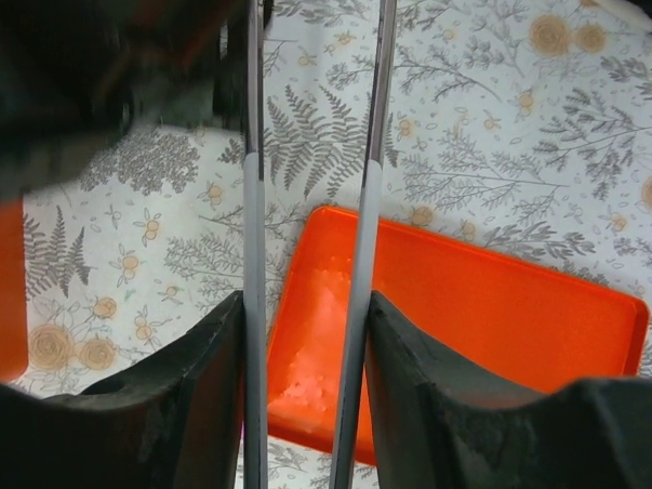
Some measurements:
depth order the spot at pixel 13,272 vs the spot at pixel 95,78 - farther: The spot at pixel 13,272
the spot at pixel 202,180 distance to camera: 40 cm
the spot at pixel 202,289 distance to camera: 40 cm
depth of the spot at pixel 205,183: 40 cm
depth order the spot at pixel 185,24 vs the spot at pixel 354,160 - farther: The spot at pixel 354,160
